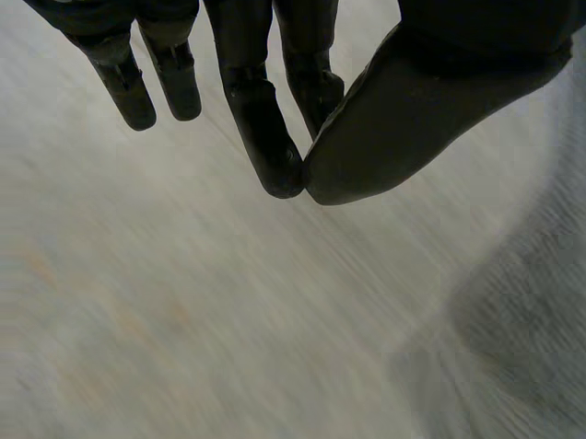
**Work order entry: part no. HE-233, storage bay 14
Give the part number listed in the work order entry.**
HE-233

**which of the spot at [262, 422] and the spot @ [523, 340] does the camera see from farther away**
The spot @ [523, 340]

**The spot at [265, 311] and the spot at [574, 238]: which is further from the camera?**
The spot at [574, 238]

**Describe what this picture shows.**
A black robotic hand with its thumb and a fingertip pinched together reaches in from the top over a blurry, pale grey-beige surface, with a darker grey area at the right.

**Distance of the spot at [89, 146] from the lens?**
About 58 cm

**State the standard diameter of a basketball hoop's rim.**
18 inches (about 46 cm)

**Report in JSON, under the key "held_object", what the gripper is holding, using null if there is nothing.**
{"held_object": null}

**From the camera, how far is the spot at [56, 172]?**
About 56 cm

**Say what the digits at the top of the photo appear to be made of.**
They appear to be made of smooth plastic or rubber.

